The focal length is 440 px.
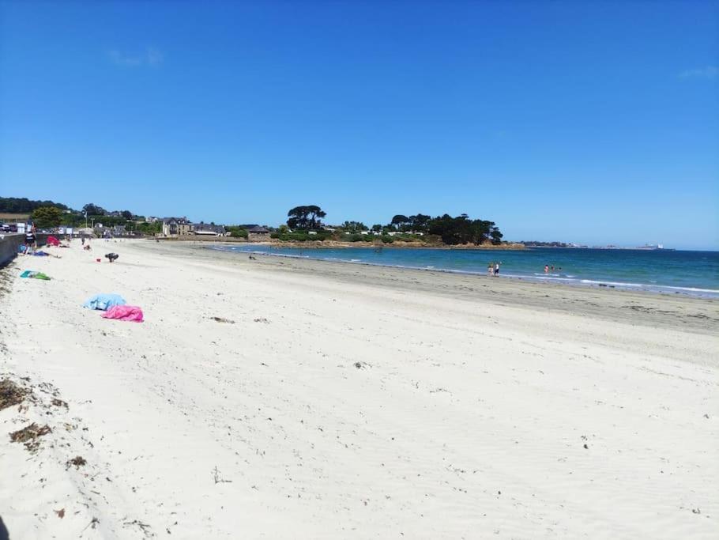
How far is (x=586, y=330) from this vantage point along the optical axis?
13.8 meters

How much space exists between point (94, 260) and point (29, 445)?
89.8 ft

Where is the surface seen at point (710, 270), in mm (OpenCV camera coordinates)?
(46479, 105, 58000)

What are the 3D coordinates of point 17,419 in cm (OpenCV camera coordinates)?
(-324, 141, 415)

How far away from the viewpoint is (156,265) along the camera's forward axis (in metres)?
29.4

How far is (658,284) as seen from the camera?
119 ft

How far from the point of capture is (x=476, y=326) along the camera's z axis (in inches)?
520

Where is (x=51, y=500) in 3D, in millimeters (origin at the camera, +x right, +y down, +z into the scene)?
(-2237, 1677, 3186)

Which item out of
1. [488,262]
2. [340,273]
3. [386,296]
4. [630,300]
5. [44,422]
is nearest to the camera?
[44,422]

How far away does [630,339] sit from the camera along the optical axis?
1264 centimetres

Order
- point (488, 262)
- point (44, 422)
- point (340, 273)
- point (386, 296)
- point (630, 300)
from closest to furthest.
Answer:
point (44, 422) → point (386, 296) → point (630, 300) → point (340, 273) → point (488, 262)

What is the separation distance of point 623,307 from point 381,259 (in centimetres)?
4788

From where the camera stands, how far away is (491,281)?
3334 cm

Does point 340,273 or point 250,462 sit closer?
point 250,462

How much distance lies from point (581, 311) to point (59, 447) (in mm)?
18677

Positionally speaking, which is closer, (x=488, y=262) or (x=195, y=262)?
(x=195, y=262)

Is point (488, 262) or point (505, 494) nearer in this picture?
point (505, 494)

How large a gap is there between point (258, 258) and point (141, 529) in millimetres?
52389

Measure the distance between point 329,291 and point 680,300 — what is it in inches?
795

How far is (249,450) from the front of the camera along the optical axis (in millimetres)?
4551

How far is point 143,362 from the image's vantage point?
6871mm

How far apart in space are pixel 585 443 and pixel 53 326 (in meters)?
8.88

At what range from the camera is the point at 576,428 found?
6012 millimetres
